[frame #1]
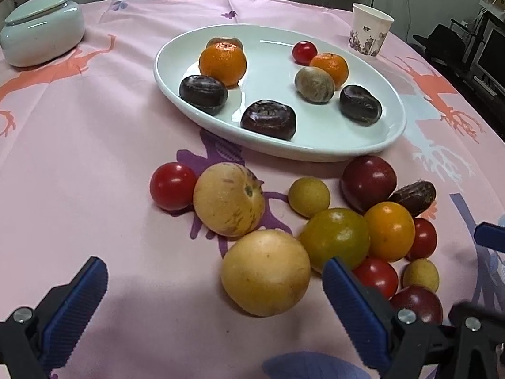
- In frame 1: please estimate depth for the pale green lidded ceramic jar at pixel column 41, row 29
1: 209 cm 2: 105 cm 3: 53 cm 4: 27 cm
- 4: 27 cm
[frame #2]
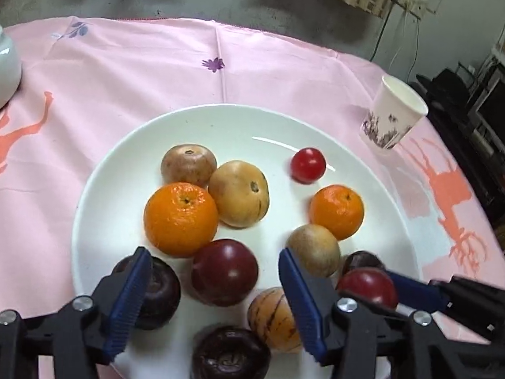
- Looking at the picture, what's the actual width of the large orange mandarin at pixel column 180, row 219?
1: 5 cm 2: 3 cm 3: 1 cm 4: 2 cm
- 1: 5 cm
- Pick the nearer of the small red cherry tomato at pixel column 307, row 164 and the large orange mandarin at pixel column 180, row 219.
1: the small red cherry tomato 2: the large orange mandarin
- 2: the large orange mandarin
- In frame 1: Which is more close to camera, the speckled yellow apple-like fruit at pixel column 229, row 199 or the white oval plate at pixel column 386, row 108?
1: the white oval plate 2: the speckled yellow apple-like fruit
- 2: the speckled yellow apple-like fruit
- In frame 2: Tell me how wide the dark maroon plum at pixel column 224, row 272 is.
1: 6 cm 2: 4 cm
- 2: 4 cm
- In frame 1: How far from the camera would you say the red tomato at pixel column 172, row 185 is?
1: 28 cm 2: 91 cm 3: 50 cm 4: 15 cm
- 4: 15 cm
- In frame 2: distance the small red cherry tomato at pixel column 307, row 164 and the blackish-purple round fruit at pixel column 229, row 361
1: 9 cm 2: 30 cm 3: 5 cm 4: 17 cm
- 4: 17 cm
